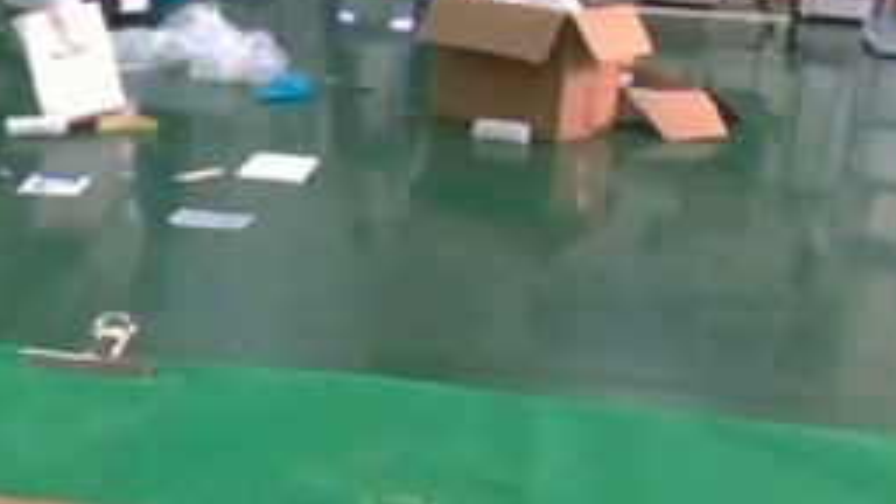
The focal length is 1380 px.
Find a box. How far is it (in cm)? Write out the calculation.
Pixel: (533, 64)
Endpoints: (432, 59), (617, 76)
Size in pixels = sqrt((617 - 432)^2 + (76 - 59)^2) = 186 px
Actual size ≈ 55.2 cm
Distance from the camera = focal length * actual size / size in pixels = 1380 * 55.2 / 186 = 409.5 cm
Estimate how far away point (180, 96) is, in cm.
416.8
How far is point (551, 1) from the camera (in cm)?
393.6
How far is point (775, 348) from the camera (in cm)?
292.5
